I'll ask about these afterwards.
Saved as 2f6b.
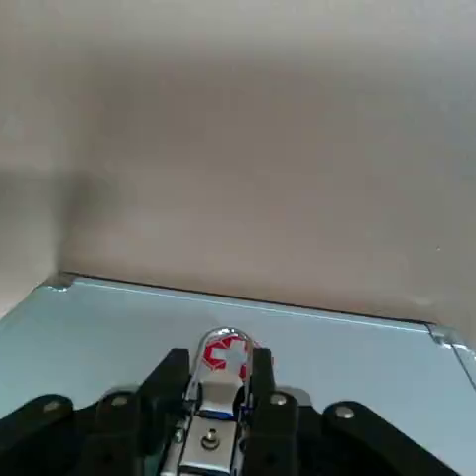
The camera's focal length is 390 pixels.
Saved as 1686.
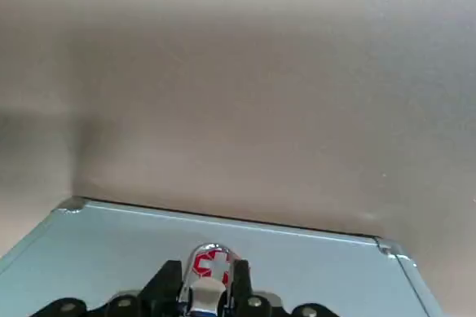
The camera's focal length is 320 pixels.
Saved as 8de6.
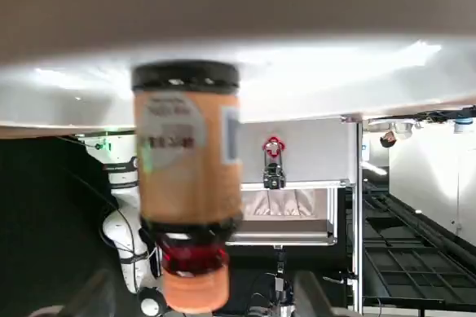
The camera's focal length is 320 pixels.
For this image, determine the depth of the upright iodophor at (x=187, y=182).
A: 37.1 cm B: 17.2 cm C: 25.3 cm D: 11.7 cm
D: 11.7 cm
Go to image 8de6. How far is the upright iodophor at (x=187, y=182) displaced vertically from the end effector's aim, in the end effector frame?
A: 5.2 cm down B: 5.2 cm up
B: 5.2 cm up
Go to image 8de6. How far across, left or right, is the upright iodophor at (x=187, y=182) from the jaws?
0.4 cm to the left
